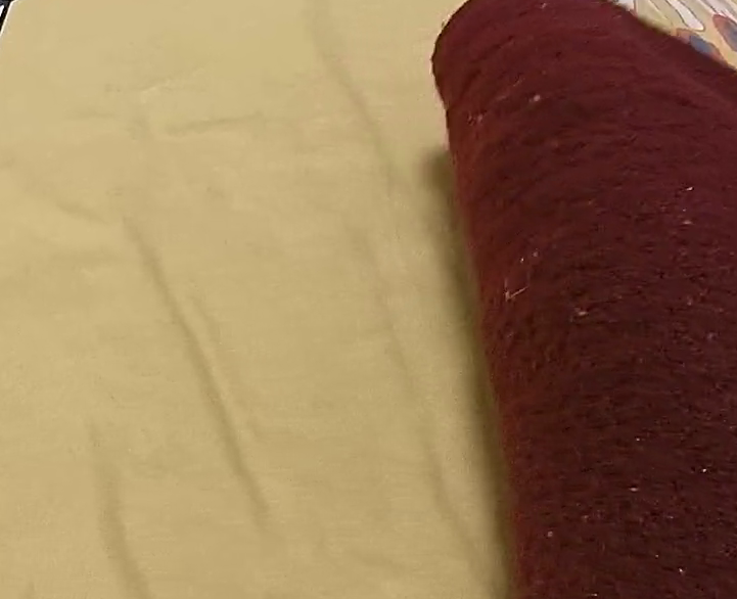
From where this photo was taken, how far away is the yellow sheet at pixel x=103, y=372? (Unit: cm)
I'd say 21 centimeters.
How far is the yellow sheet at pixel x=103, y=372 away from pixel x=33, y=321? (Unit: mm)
That's roughly 42 millimeters.
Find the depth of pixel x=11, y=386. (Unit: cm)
Close to 21 centimeters.
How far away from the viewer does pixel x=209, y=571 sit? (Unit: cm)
Around 18 centimeters.
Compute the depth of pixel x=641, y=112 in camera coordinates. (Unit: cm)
Its depth is about 16 centimeters.
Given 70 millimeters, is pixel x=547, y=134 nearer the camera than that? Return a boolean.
False
